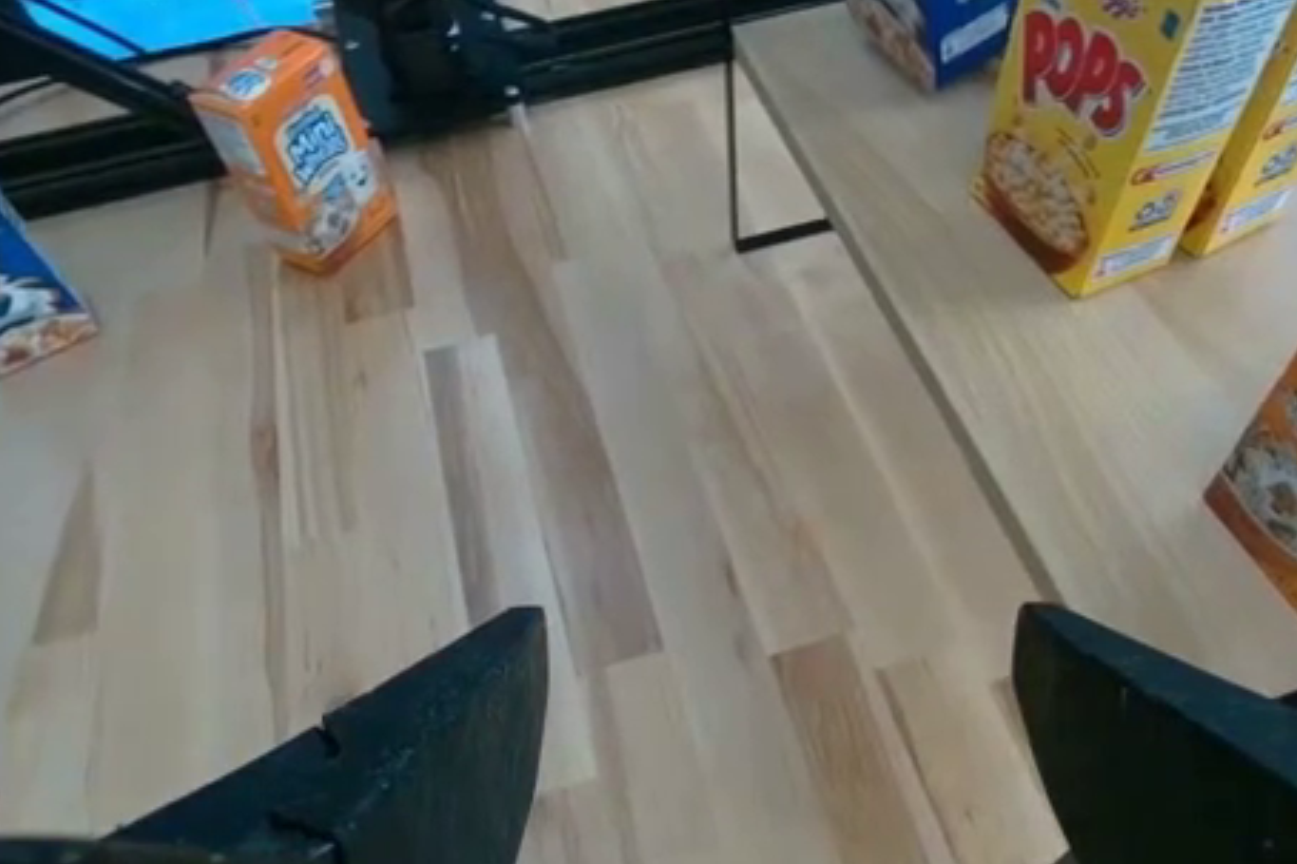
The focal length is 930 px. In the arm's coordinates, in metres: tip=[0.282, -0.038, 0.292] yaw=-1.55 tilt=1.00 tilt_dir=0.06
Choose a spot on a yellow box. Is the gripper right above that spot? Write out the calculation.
Yellow box: pixel (1138, 41)
Spot straight below the gripper: below the image
Gap right in the image: about 0.119 m
Gap up in the image: about 0.222 m
Image right, in the arm's axes = (cos(yaw), sin(yaw)) = (cos(-1.55), sin(-1.55)) = (0.021, -1.000)
Image up, in the arm's axes = (-sin(yaw), cos(yaw)) = (1.000, 0.021)
Move = gap right * image right + gap up * image up = 0.119 * (0.021, -1.000) + 0.222 * (1.000, 0.021) = (0.224, -0.114) m
Target = tip + move = (0.282, -0.038) + (0.224, -0.114) = (0.506, -0.152) m
Distance to move = sqrt(0.224^2 + (-0.114)^2) = 0.251 m
Lined up (within 0.02 m)? 0.251 >= 0.02, so no
